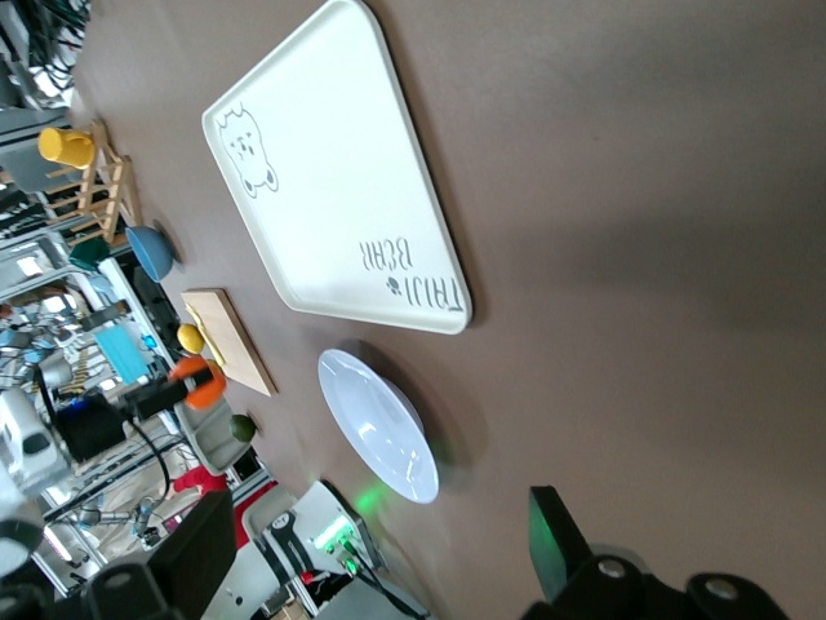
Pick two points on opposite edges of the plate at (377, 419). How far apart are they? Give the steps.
True span ~ 21.2 cm
Edges: (329, 350), (433, 499)
Span in the image = sqrt((433 - 329)**2 + (499 - 350)**2) = 182 px
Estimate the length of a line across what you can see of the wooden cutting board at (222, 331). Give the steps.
True span ~ 24.5 cm
Edges: (200, 289), (254, 389)
Span in the image = sqrt((254 - 200)**2 + (389 - 289)**2) = 114 px
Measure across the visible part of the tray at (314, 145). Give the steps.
True span ~ 27.1 cm
Edges: (280, 45), (374, 322)
Span in the image = sqrt((374 - 280)**2 + (322 - 45)**2) = 293 px
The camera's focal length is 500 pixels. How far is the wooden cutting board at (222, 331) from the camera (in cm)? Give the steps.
Distance = focal length * true span / span in the image = 500 * 24.5 / 114 = 107.5 cm
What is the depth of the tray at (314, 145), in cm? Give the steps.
Distance = focal length * true span / span in the image = 500 * 27.1 / 293 = 46.2 cm
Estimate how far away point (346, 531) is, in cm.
101.0
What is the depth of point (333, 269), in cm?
55.4
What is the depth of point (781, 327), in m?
0.237
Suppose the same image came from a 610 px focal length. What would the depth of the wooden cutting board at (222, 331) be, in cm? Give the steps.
Distance = focal length * true span / span in the image = 610 * 24.5 / 114 = 131.1 cm
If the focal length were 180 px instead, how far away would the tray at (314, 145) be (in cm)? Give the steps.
Distance = focal length * true span / span in the image = 180 * 27.1 / 293 = 16.6 cm
